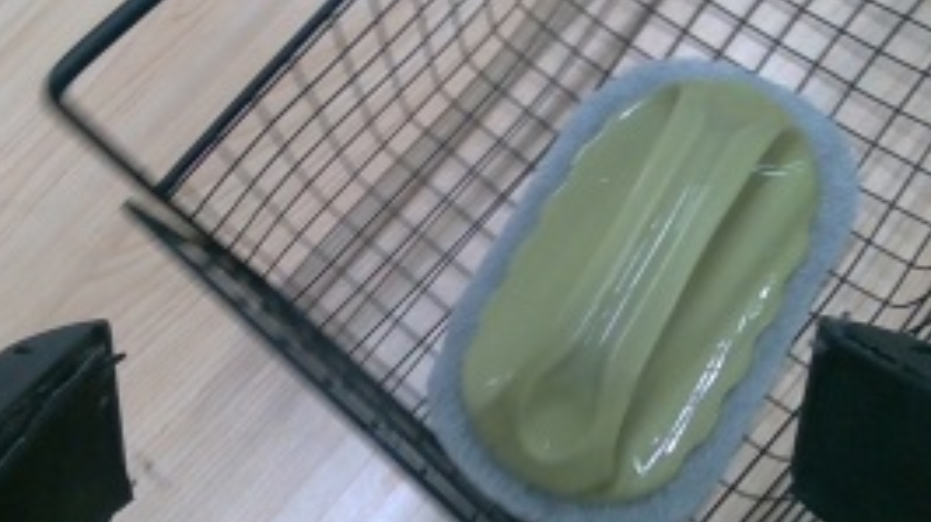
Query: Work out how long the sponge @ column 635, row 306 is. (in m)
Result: About 0.130 meters.
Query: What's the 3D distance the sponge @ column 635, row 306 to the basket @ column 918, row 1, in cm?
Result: That's roughly 14.9 centimeters.
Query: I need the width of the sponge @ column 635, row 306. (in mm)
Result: Somewhere near 75 millimeters.
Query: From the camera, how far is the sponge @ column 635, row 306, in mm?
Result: Maybe 168 millimeters.
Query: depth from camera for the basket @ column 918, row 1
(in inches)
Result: Its depth is about 8.8 inches.
